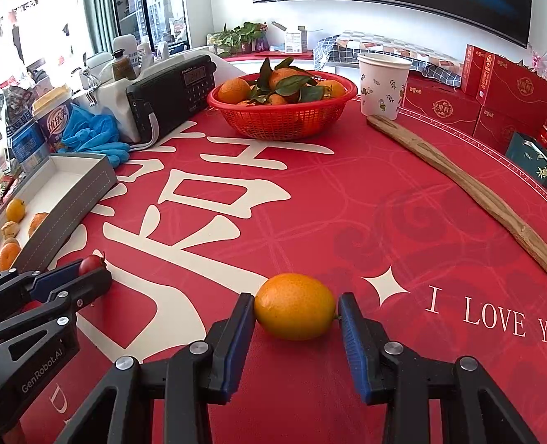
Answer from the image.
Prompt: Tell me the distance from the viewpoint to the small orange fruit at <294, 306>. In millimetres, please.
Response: 102 mm

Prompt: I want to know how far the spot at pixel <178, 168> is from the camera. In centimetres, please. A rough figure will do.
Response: 25 cm

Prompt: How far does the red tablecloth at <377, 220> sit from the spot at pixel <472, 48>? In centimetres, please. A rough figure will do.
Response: 138 cm

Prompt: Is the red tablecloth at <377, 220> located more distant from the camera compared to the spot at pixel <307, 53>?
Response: no

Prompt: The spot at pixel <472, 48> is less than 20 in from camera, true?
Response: no

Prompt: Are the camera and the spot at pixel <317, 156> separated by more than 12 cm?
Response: yes

